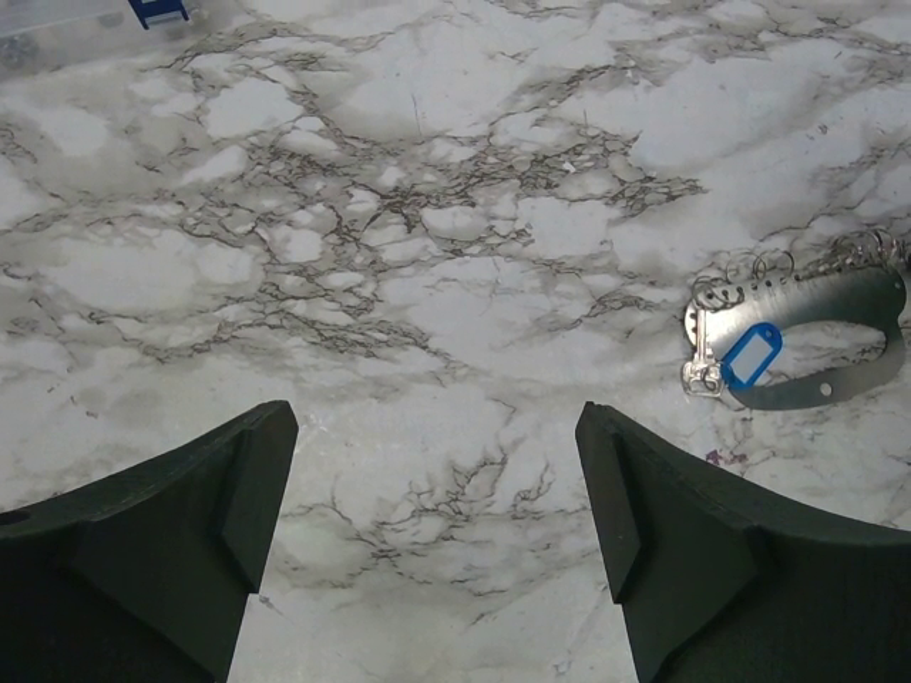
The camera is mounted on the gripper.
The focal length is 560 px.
Input: Planning a pinch grasp: is the blue tag near (755, 352) narrower than the 1 centimetre finger gap? (yes/no)
Output: No
Input: From the camera, how far is the blue tag near (755, 352), in cm? A rough figure will do.
Output: 33 centimetres
